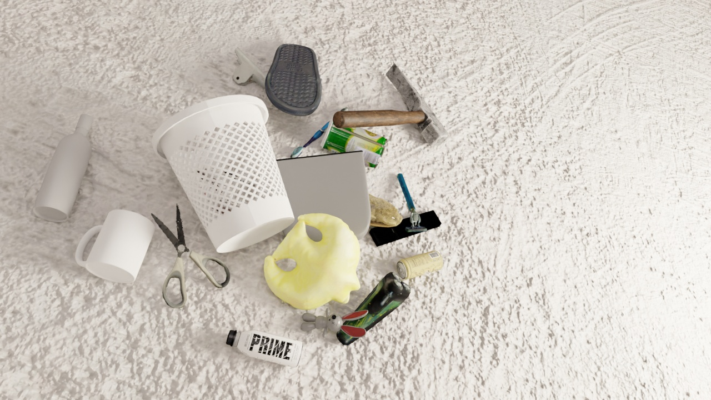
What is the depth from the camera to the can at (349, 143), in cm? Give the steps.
Edge pixels: (324, 131), (382, 154)
Real span parallel to the image plane ≈ 12.4 cm
Apparent span = √((382 − 324)² + (154 − 131)²) = 62 px
Focal length ≈ 510 px
Depth = focal length × real span ÷ apparent span = 510 × 12.4 ÷ 62 = 102.0 cm
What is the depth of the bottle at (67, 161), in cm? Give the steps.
Edge pixels: (86, 114), (47, 220)
Real span parallel to the image plane ≈ 18.8 cm
Apparent span = √((86 − 47)² + (220 − 114)²) = 113 px
Depth = focal length × real span ÷ apparent span = 510 × 18.8 ÷ 113 = 84.8 cm
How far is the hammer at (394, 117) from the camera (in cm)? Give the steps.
Edge pixels: (388, 69), (446, 137)
Real span parallel to the image plane ≈ 18.3 cm
Apparent span = √((446 − 388)² + (137 − 69)²) = 89 px
Depth = focal length × real span ÷ apparent span = 510 × 18.3 ÷ 89 = 104.9 cm
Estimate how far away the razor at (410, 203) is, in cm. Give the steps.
Edge pixels: (397, 174), (423, 232)
Real span parallel to the image plane ≈ 12.4 cm
Apparent span = √((423 − 397)² + (232 − 174)²) = 64 px
Depth = focal length × real span ÷ apparent span = 510 × 12.4 ÷ 64 = 98.8 cm
